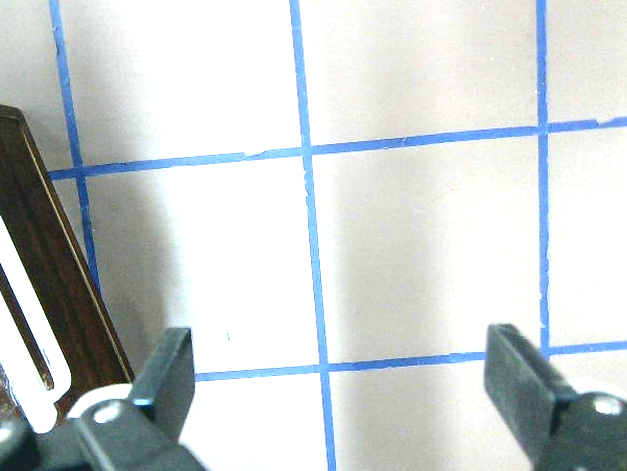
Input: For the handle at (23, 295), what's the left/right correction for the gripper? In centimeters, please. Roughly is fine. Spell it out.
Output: twenty-two centimetres to the left
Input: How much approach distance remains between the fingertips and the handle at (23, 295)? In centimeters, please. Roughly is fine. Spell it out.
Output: eighteen centimetres
